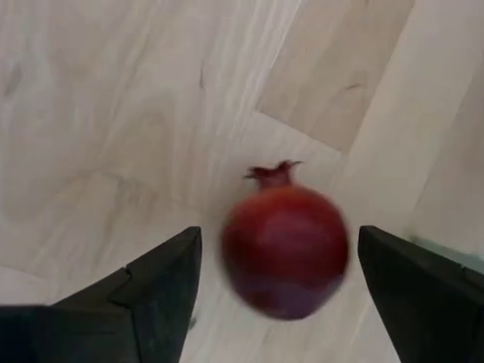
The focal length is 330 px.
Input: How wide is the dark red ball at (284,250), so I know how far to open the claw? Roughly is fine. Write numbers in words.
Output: five centimetres
